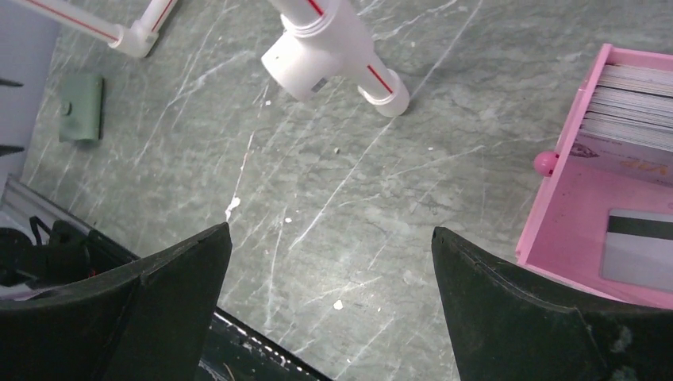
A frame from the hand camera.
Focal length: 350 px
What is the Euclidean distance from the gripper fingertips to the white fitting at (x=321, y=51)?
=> That's about 4.1 inches.
